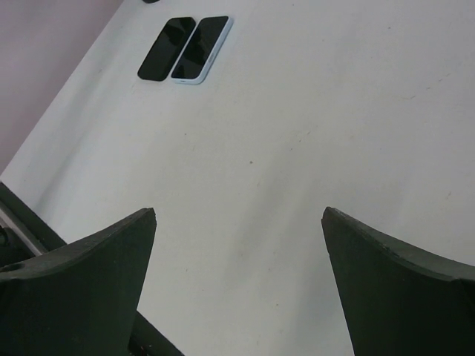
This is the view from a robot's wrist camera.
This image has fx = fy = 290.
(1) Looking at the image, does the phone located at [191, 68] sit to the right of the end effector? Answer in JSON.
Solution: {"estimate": false}
